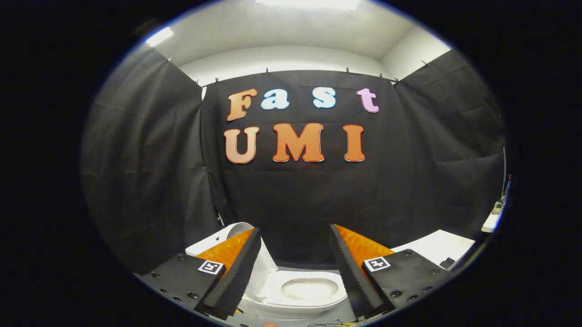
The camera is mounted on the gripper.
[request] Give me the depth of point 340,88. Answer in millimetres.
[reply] 1052 mm.
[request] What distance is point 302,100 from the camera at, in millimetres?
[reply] 1074 mm.
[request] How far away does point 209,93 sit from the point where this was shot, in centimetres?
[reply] 113 cm.
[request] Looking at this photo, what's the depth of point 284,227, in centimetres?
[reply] 111 cm.
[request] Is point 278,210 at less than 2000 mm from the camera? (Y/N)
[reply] Y.
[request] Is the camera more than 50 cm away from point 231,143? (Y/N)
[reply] Y.
